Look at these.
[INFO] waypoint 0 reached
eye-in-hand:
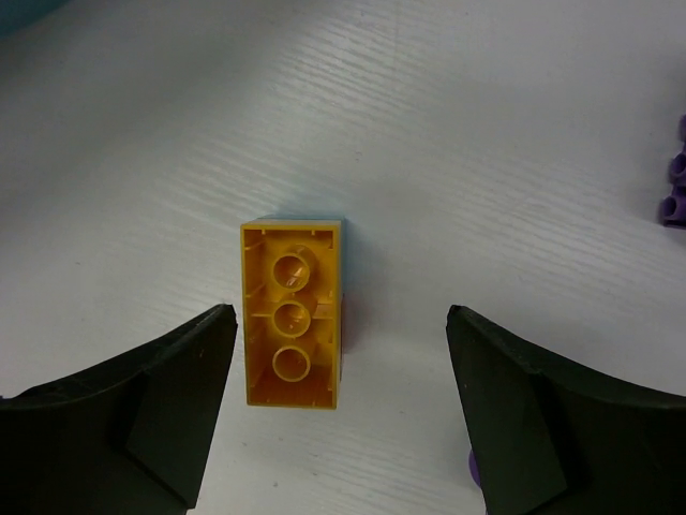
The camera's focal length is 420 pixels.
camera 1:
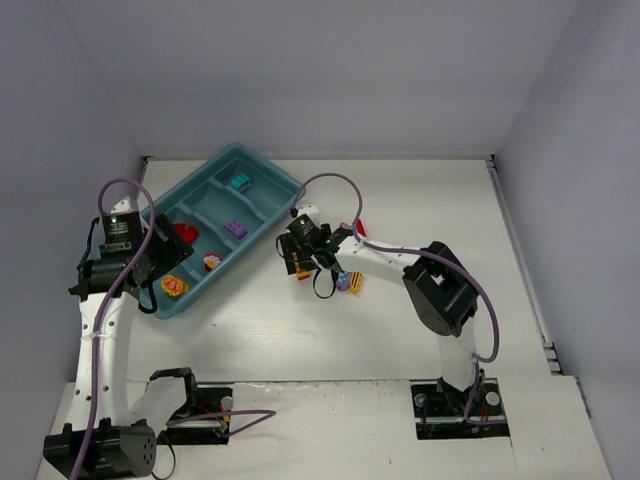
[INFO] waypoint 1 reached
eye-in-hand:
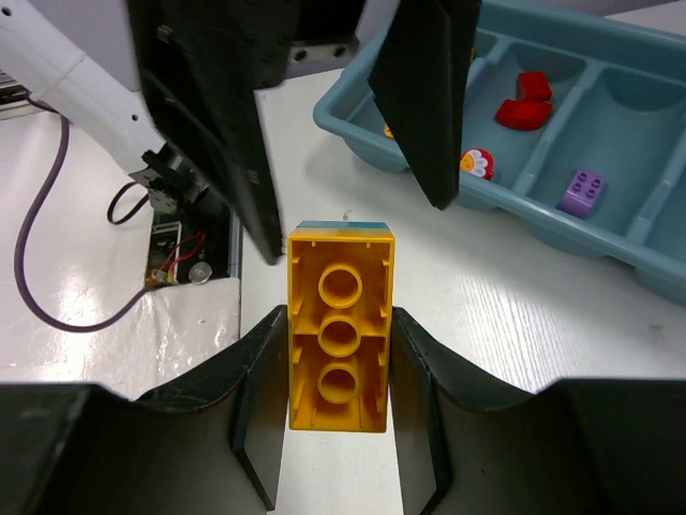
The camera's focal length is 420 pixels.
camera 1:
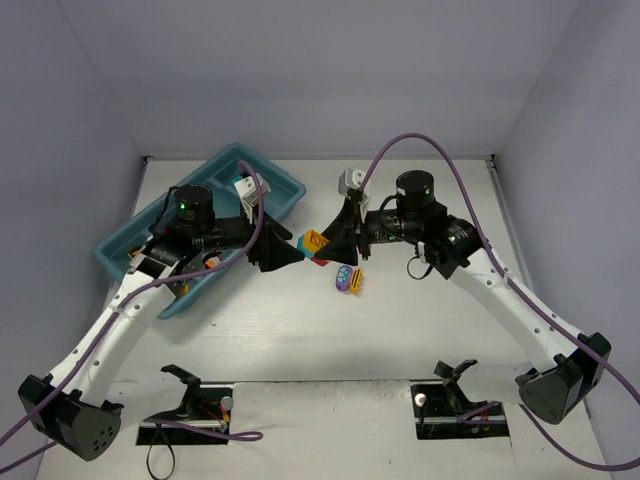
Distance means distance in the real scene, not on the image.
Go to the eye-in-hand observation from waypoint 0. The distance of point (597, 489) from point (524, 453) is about 2cm.
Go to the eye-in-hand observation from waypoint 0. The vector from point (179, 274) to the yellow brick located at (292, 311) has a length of 7cm.
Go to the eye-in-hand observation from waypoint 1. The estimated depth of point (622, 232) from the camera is 44cm.
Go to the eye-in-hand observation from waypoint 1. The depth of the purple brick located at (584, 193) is 47cm.
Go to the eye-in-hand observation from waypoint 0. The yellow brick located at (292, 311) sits 14cm from the camera.
